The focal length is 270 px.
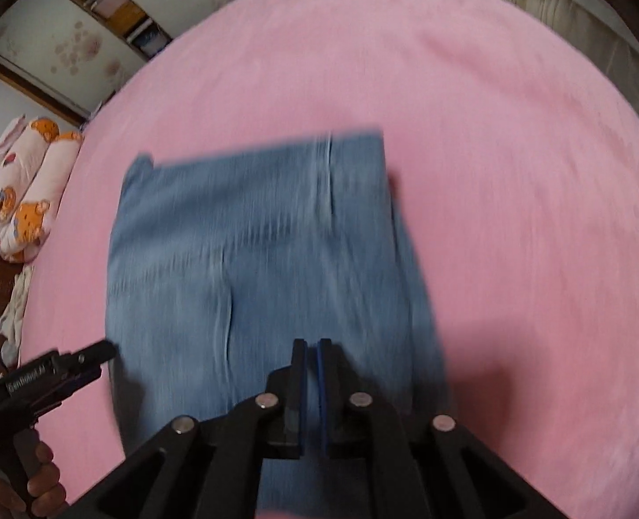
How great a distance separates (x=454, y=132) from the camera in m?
0.21

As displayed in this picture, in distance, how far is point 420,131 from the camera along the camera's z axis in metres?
0.22

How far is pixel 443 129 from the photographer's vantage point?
21.3cm

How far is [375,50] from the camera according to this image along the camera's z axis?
28.7 cm

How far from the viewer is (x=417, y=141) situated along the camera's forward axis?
0.22 m
